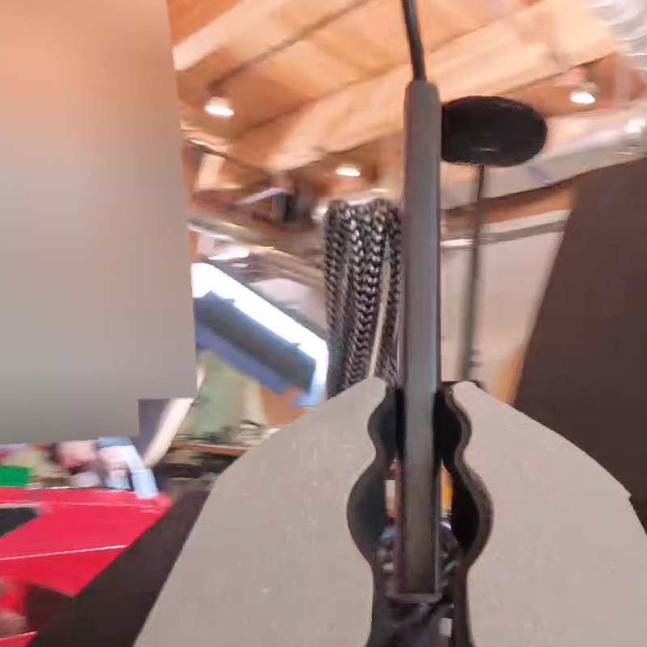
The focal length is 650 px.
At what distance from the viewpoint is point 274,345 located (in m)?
1.068

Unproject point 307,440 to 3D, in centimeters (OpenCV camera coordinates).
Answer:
(-0.2, 2.0, 10.6)

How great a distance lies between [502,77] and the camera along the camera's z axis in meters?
3.868

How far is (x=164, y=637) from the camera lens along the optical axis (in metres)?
0.072

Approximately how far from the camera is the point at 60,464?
1.433 metres

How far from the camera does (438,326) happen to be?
0.129 metres

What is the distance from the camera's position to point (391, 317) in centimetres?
14.8

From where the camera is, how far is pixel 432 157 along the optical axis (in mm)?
144

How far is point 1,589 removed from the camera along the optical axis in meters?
0.348

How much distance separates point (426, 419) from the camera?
125 mm
